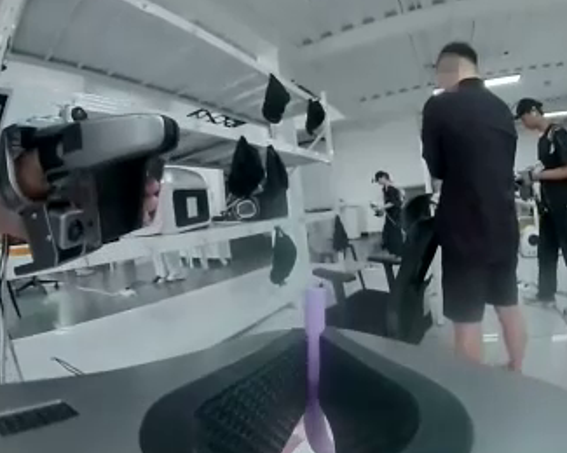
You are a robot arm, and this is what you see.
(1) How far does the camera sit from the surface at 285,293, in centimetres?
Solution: The camera is 145.9 cm from the surface at 285,293.
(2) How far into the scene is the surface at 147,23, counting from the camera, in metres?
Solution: Close to 0.803 m.
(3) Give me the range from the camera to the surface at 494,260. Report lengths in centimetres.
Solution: 82.6 cm.
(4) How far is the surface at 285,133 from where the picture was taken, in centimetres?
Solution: About 229.8 cm from the camera.
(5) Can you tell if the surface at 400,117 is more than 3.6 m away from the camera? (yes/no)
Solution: yes
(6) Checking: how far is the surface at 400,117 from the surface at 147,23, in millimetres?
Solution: Straight line: 4813 mm.
